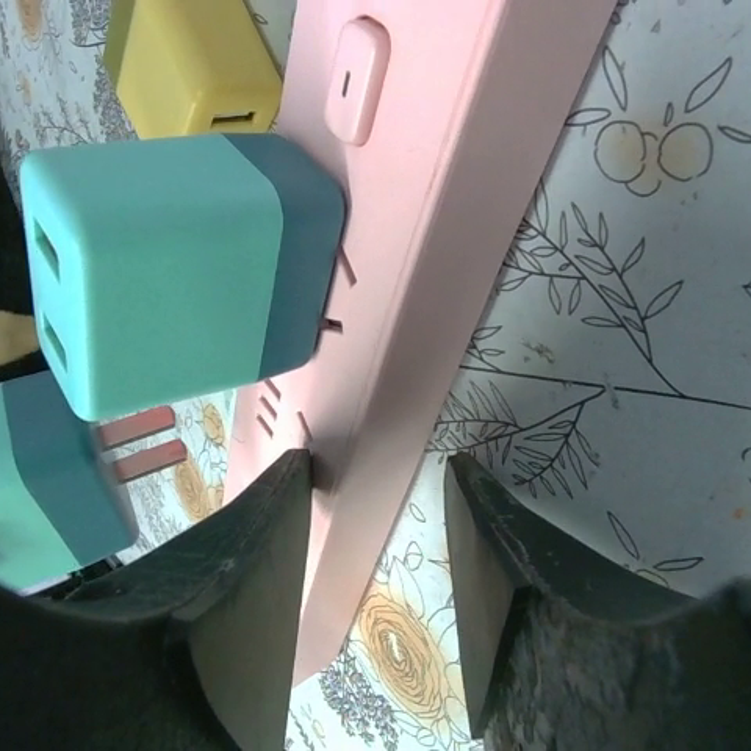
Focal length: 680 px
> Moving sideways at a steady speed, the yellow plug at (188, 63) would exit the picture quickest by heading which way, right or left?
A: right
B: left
B
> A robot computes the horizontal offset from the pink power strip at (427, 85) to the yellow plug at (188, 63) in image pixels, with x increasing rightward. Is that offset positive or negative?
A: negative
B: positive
A
